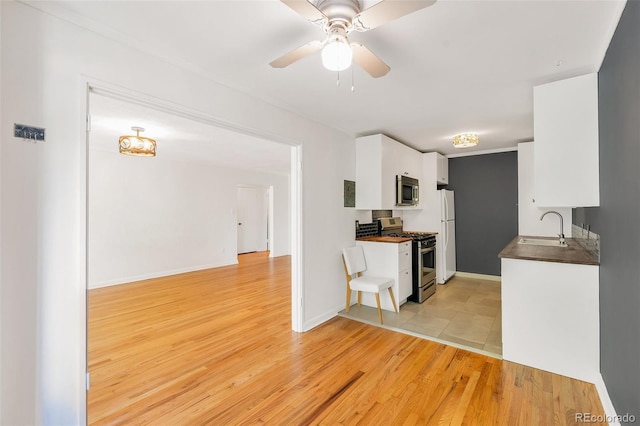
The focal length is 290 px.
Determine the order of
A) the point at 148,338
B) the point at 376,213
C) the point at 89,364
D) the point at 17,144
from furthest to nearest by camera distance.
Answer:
1. the point at 376,213
2. the point at 148,338
3. the point at 89,364
4. the point at 17,144

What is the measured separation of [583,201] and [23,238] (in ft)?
12.0

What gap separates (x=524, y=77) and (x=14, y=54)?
3401 millimetres

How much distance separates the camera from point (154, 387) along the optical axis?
2199mm

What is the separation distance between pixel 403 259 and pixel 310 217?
148 cm

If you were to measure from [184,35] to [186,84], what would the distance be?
1.40 feet

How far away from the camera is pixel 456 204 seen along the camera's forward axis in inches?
228

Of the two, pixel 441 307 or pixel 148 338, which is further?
pixel 441 307

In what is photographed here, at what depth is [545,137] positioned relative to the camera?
2.38 metres

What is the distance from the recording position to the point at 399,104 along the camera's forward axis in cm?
301

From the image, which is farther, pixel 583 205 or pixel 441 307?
pixel 441 307

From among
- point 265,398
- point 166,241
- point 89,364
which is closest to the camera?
point 265,398

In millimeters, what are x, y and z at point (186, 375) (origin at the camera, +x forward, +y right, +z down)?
(2361, -1096, 1334)

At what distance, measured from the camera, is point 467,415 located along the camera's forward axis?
1.87 m

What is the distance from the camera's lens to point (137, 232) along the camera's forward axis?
5559mm

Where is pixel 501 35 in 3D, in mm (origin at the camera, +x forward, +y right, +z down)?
(1816, 1146, -1121)

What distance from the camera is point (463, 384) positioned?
7.22 ft

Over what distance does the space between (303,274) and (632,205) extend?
103 inches

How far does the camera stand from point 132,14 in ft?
5.35

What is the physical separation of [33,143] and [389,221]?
4.48m

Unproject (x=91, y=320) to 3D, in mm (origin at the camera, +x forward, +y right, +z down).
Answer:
(3531, -2805, 1320)

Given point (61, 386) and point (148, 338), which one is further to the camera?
point (148, 338)

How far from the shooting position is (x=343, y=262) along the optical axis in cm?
387
